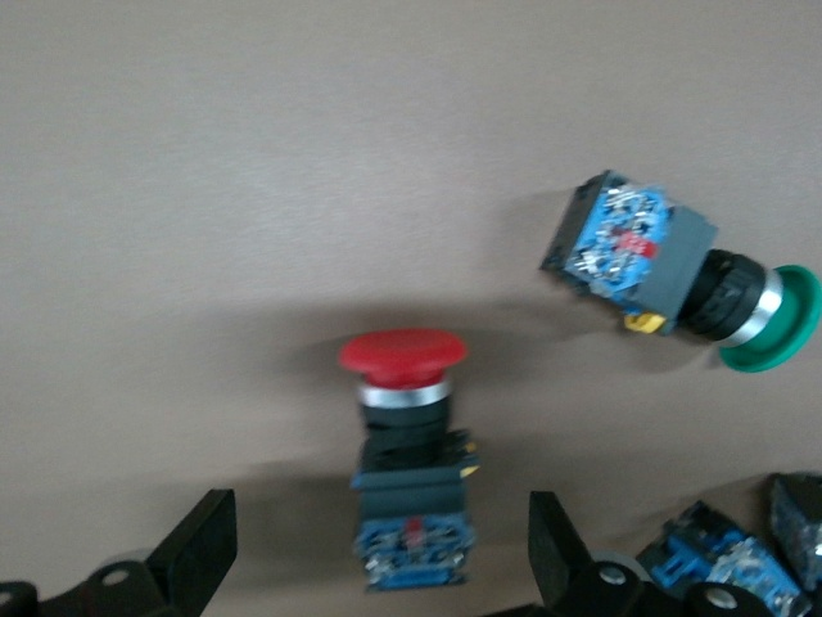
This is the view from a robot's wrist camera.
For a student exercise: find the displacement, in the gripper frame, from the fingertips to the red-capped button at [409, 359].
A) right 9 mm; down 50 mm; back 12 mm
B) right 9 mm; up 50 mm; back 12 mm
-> B) right 9 mm; up 50 mm; back 12 mm
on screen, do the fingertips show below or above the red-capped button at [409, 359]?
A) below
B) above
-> A) below
